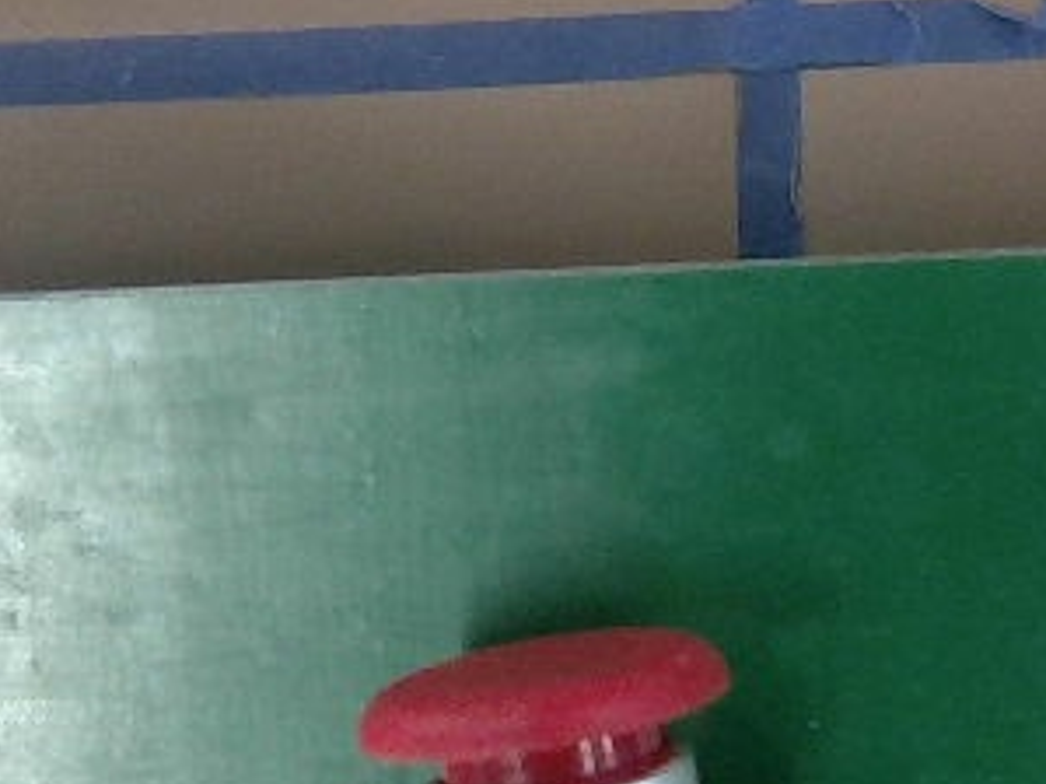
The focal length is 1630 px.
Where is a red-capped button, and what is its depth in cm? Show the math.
Location: (547, 715)
Opposite edges: (362, 748), (724, 688)
Size in the image = sqrt((724 - 362)^2 + (748 - 688)^2) = 367 px
Real size: about 3.9 cm
Distance from the camera = focal length * real size / size in the image = 1630 * 3.9 / 367 = 17.3 cm
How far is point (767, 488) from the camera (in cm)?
18.6
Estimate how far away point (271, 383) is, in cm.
18.7
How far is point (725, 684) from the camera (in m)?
0.178
